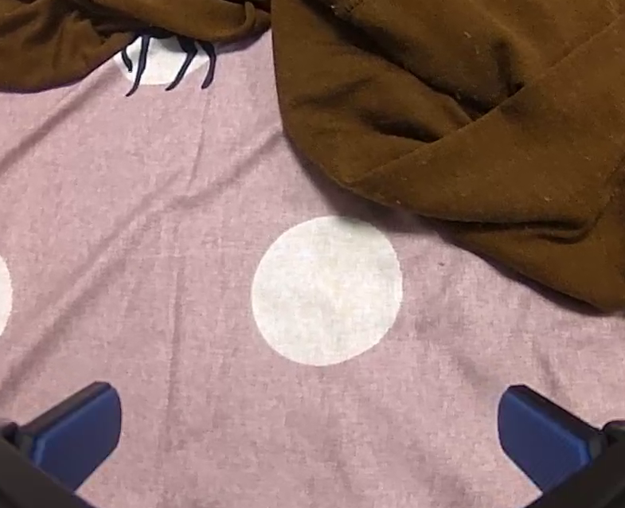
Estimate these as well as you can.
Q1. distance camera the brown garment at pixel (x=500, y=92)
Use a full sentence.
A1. The z-distance from the camera to the brown garment at pixel (x=500, y=92) is 263 mm.

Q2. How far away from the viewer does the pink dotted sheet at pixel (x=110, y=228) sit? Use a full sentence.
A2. The pink dotted sheet at pixel (x=110, y=228) lies at roughly 293 mm from the camera.

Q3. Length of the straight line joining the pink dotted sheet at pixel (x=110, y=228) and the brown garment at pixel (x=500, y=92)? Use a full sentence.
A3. distance from the pink dotted sheet at pixel (x=110, y=228) to the brown garment at pixel (x=500, y=92) is roughly 204 mm

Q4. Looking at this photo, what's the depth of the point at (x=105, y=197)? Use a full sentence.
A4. In camera coordinates, the point at (x=105, y=197) has a depth of 299 mm.

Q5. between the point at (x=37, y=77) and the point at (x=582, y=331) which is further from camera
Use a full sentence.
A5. Depth comparison of the point at (x=37, y=77) and the point at (x=582, y=331): the farther is the point at (x=37, y=77).

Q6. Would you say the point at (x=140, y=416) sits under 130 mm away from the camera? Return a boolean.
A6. False

